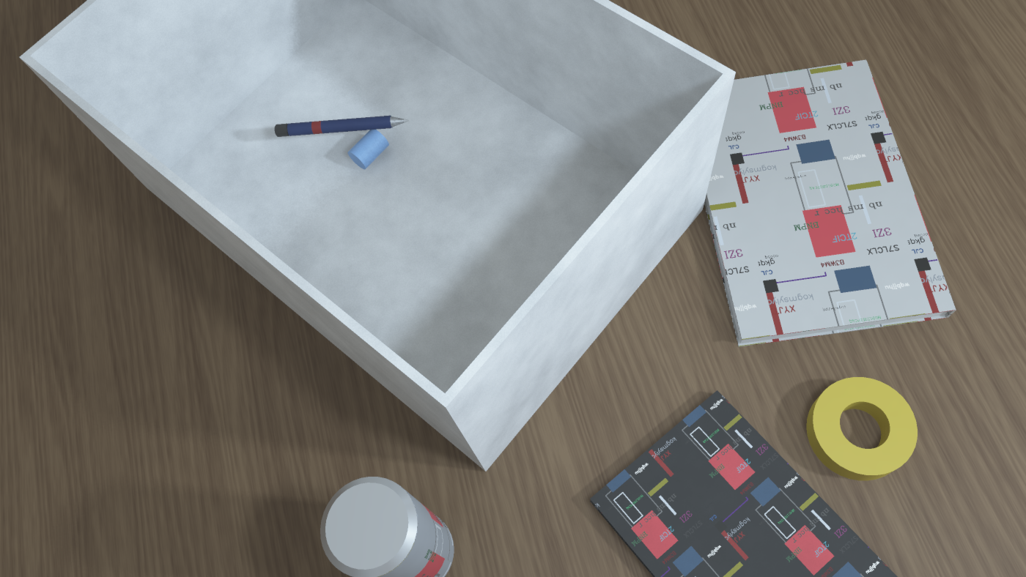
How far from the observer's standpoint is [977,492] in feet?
1.805

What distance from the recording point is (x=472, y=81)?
0.715 meters

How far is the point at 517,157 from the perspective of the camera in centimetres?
68.1

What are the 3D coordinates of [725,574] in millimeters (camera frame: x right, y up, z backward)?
(136, -183, -535)

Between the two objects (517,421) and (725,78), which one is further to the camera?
(517,421)

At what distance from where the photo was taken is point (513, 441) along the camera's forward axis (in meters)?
0.592

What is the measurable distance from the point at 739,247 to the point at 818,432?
145mm

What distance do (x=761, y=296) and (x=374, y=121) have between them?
330mm

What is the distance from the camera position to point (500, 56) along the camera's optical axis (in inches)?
26.27

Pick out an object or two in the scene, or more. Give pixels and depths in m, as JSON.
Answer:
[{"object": "pen", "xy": [337, 126], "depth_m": 0.675}, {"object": "cylinder", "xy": [368, 149], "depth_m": 0.676}]

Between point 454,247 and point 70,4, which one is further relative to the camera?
point 70,4

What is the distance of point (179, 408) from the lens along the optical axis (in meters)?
0.625

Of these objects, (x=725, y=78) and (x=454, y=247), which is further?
(x=454, y=247)

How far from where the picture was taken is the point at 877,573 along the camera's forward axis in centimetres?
52.7

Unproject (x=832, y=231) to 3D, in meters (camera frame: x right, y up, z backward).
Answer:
(0.235, 0.042, -0.616)

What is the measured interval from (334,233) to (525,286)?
0.528 ft

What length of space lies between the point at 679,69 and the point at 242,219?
0.371 metres

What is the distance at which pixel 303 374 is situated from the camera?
62.6cm
